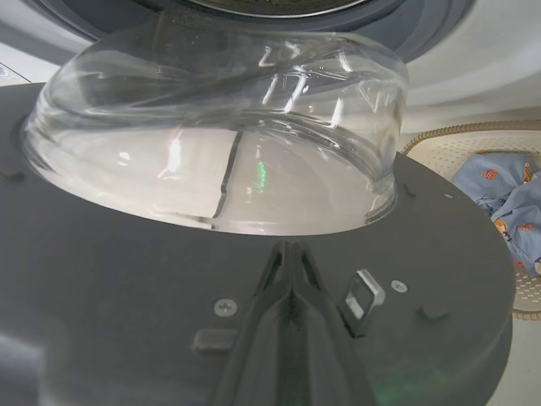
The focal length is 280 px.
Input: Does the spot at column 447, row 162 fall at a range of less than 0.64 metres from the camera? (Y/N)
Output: Y.
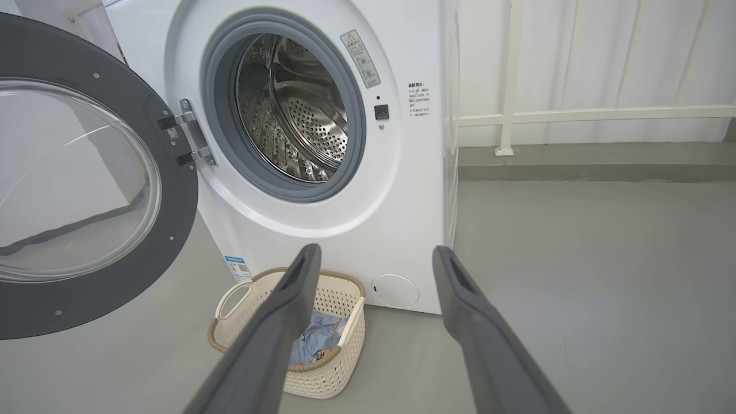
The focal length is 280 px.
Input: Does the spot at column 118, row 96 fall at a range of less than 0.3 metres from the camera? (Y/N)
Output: N.
